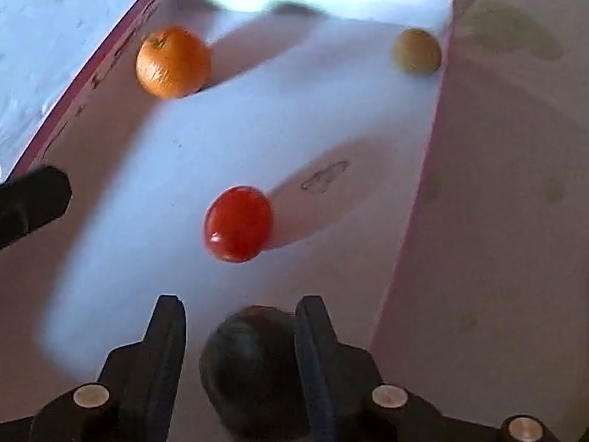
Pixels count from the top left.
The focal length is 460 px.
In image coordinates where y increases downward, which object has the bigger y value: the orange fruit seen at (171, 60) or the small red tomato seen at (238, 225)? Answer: The small red tomato.
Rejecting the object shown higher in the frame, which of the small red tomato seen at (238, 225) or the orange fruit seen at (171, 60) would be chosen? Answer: The small red tomato.
